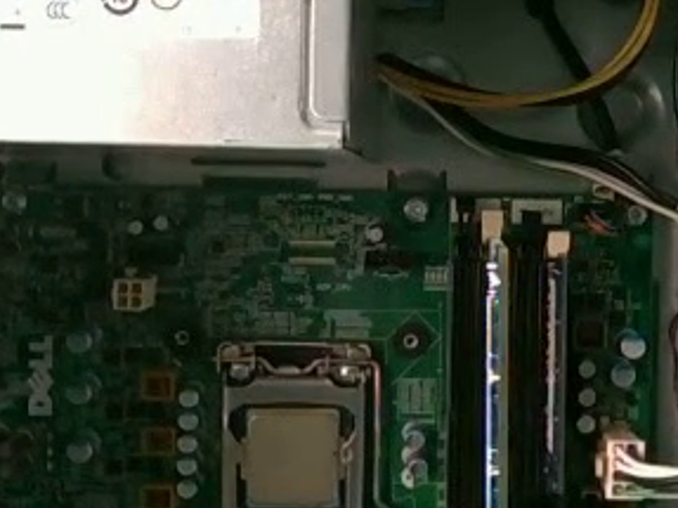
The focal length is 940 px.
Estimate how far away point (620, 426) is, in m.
0.30
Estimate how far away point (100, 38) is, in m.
0.17
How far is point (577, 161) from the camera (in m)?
0.31
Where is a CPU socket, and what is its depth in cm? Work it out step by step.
Pixel: (298, 443)
Opposite edges: (223, 446), (369, 446)
Span in pixels = 369 - 223 = 146 px
Real span: about 4.8 cm
Depth = focal length * real span / span in pixels = 940 * 4.8 / 146 = 30.9 cm
